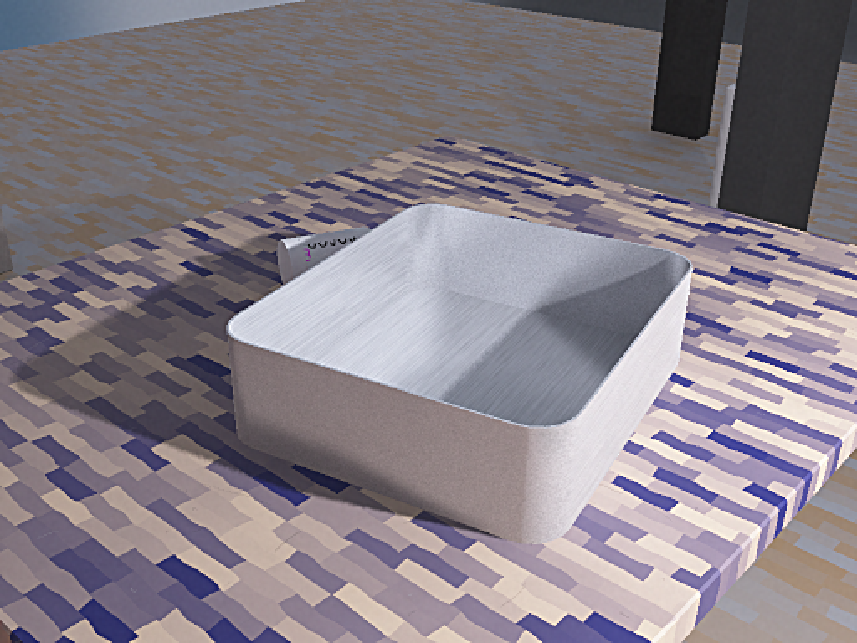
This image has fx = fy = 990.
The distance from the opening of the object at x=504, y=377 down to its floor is 0.087 m.
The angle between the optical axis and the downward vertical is 62 deg.
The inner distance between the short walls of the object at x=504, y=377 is 0.301 m.
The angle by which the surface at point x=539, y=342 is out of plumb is 90 deg.
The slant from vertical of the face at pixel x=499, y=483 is 0 deg.
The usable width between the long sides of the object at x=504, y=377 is 0.263 m.
